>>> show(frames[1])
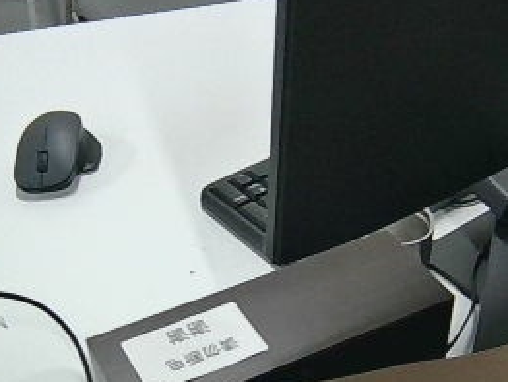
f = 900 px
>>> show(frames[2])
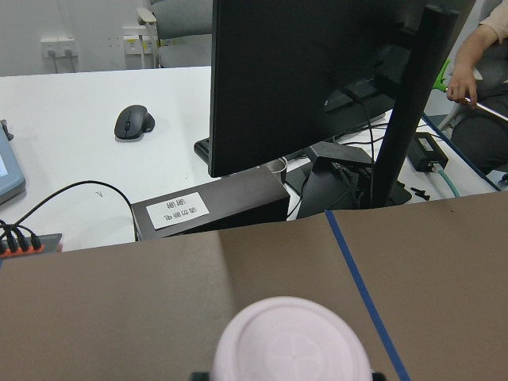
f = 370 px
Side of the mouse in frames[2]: left.
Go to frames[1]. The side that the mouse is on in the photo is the left.
